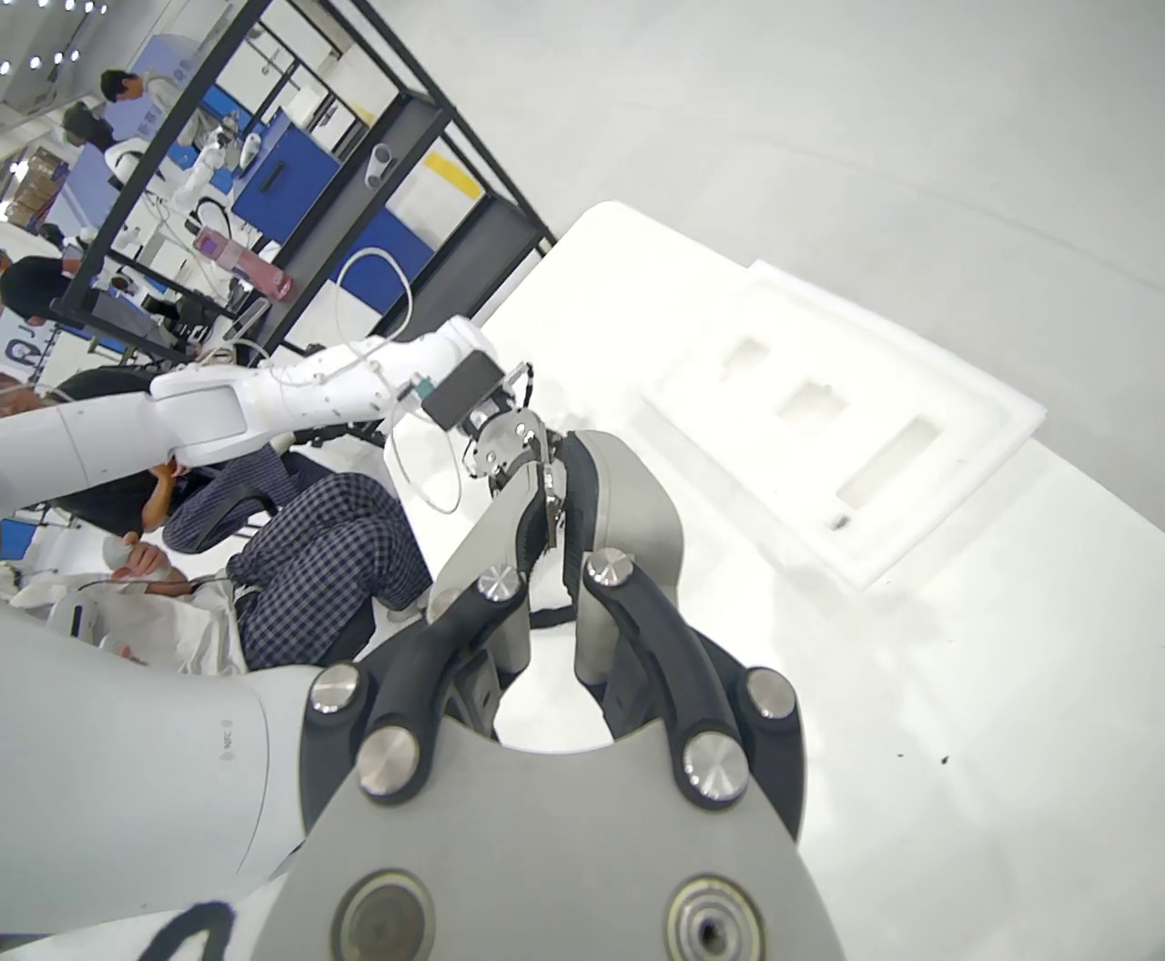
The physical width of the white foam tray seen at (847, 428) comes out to 29 cm.
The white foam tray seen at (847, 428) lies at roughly 39 cm from the camera.
